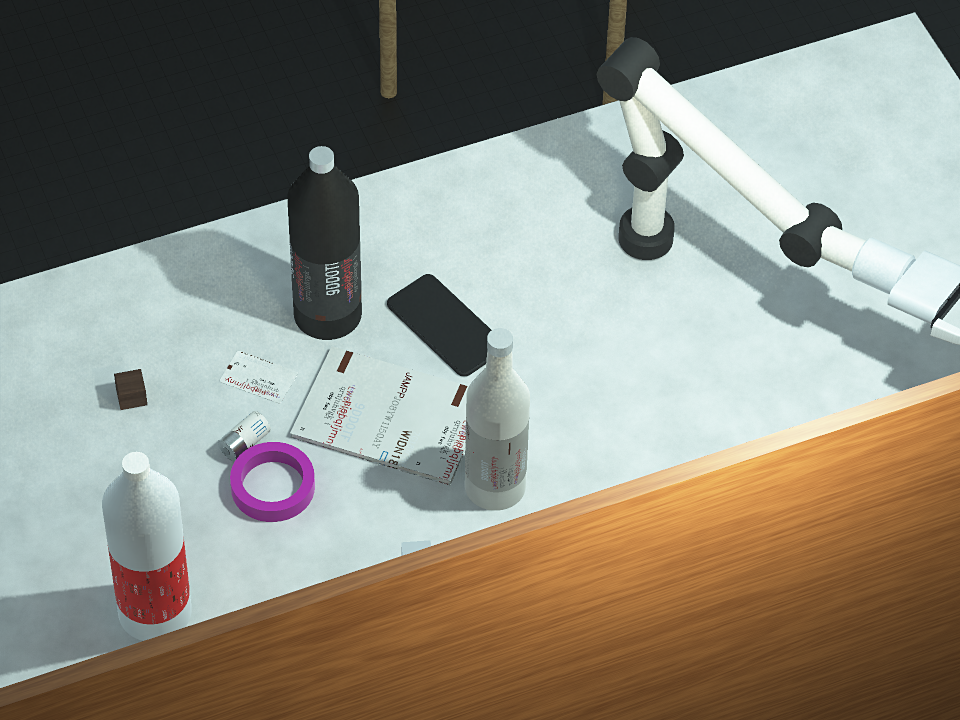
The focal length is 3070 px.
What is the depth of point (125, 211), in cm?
506.6
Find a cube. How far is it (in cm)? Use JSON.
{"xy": [130, 389], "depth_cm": 382.9}
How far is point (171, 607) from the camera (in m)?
3.604
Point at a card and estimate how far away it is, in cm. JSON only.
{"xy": [258, 377], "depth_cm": 388.5}
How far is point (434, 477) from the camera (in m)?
3.792
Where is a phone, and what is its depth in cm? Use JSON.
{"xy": [442, 323], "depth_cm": 393.2}
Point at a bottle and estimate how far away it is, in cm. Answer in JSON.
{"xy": [497, 429], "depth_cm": 363.2}
